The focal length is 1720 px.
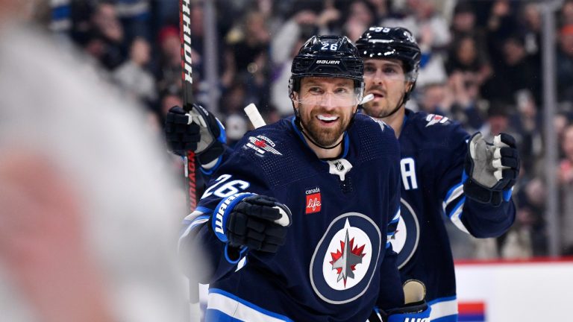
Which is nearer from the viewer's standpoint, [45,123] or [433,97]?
[45,123]

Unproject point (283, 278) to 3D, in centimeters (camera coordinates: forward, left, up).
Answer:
(532, 1, -36)

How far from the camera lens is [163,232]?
56.7 inches

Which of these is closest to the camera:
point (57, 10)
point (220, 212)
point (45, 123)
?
point (45, 123)

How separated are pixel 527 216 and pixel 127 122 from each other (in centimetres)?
933

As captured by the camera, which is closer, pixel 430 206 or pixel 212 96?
pixel 430 206

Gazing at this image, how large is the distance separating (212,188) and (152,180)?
12.6 feet

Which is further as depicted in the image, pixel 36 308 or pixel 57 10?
pixel 57 10

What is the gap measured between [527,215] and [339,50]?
515 cm

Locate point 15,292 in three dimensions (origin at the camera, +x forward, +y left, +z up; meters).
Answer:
(1.33, 0.21, -0.10)

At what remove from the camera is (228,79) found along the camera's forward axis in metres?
10.4

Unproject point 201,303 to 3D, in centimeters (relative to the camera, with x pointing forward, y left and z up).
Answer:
(916, 45, -76)

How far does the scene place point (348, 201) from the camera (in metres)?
5.41

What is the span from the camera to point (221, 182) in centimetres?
521

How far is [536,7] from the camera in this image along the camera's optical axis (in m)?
10.6

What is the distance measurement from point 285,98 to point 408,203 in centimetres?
374

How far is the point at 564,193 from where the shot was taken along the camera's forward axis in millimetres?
10484

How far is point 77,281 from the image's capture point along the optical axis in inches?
52.9

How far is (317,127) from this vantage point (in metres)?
5.47

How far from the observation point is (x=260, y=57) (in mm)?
10742

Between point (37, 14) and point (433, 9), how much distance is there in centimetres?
954

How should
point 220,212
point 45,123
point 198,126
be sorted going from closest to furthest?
point 45,123, point 220,212, point 198,126

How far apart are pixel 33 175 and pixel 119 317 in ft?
0.43
